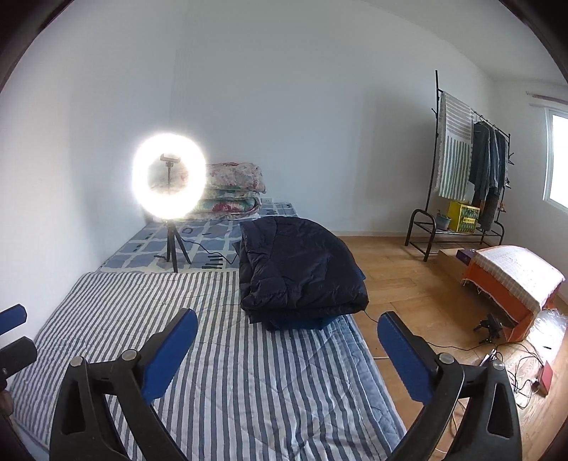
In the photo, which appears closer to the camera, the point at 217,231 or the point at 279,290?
the point at 279,290

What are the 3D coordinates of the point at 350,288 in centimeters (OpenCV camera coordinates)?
(15.6, 11.2, 49.0)

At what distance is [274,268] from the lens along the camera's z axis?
0.517 m

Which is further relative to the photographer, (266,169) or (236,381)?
(266,169)

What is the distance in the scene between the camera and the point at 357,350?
474 millimetres

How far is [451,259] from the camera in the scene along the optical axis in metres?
1.408

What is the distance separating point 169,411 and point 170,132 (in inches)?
68.49

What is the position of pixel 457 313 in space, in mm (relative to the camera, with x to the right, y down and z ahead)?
(981, 412, 904)

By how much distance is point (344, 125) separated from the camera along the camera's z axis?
161.0cm

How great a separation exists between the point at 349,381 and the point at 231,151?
66.20 inches

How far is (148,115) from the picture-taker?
995 millimetres

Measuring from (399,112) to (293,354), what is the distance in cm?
210.0

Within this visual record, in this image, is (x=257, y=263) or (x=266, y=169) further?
(x=266, y=169)

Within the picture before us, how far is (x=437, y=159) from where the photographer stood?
1655mm

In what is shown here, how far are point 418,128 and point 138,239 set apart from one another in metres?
2.430

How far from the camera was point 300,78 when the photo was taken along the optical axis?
1425mm

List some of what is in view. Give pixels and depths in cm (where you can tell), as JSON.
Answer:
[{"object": "clothes rack", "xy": [434, 154], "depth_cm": 150.3}, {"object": "orange covered box", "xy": [511, 287]}]

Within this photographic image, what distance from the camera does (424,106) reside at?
5.004 ft
